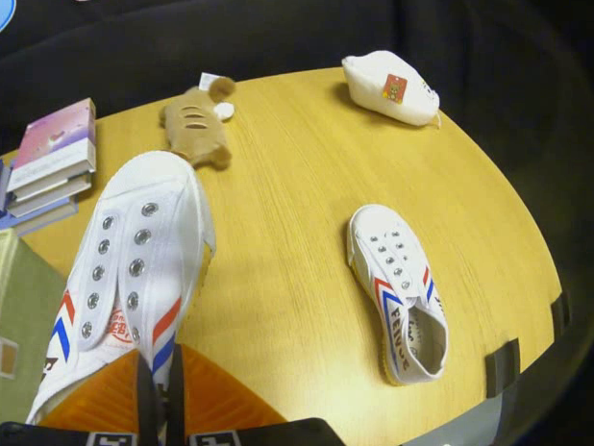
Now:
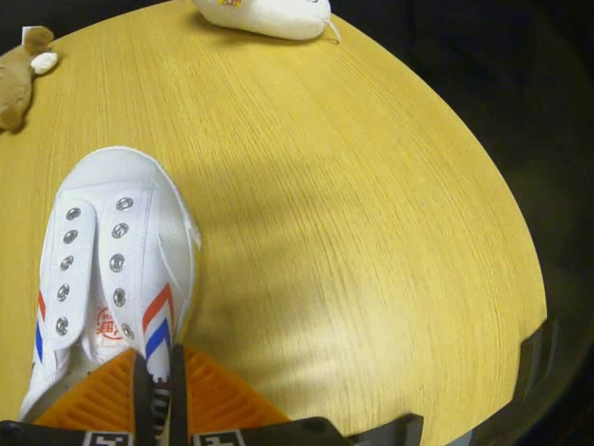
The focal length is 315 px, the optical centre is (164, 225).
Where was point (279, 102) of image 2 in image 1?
[421, 170]
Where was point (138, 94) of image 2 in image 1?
[331, 154]
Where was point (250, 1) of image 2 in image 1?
[400, 98]
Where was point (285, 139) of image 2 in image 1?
[431, 194]
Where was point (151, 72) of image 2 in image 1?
[331, 138]
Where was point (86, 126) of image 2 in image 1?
[298, 172]
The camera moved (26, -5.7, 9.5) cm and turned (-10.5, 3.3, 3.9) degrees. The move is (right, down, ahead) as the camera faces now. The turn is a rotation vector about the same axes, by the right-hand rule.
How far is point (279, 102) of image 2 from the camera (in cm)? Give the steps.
Match in image 1: (421, 170)
Lens distortion: too large to triangulate
Depth by eye ≈ 26.4 cm
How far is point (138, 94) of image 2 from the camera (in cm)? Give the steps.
Match in image 1: (331, 154)
Lens distortion: too large to triangulate
Depth by eye ≈ 33.3 cm
